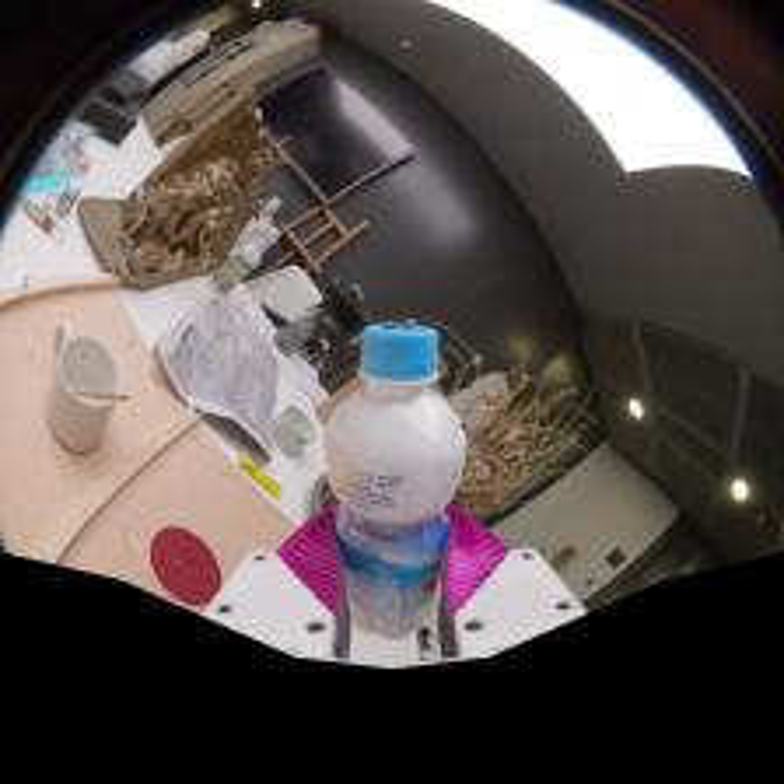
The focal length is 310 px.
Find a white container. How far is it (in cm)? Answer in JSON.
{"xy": [397, 449], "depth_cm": 9.5}
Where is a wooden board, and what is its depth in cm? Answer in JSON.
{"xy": [190, 484], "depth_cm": 30.4}
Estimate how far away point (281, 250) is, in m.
2.127
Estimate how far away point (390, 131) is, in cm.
181.8
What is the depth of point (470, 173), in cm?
209.4
